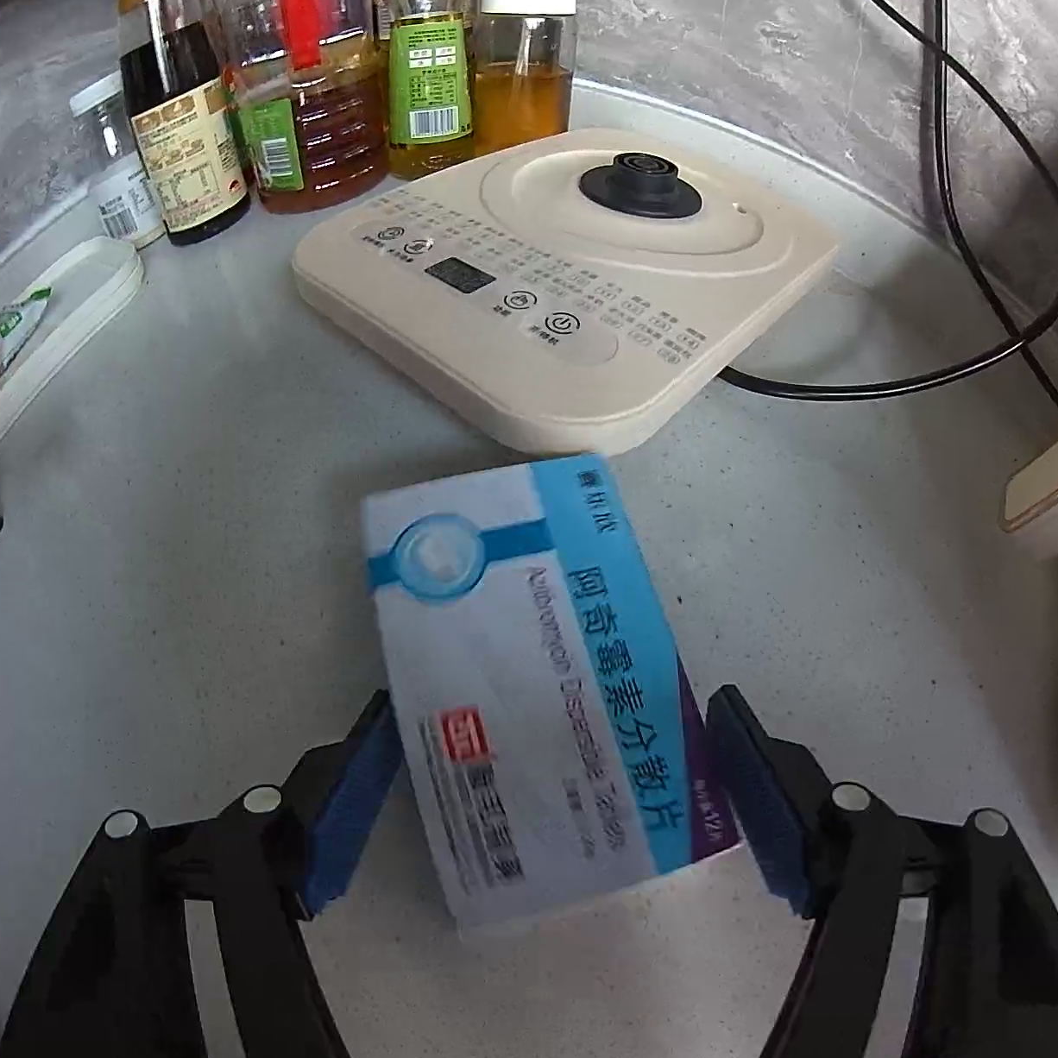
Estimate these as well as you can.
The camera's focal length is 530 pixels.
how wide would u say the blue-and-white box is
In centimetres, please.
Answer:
6.2
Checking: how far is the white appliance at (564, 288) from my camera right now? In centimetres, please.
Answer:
16.1
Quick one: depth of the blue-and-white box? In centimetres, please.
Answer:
10.6
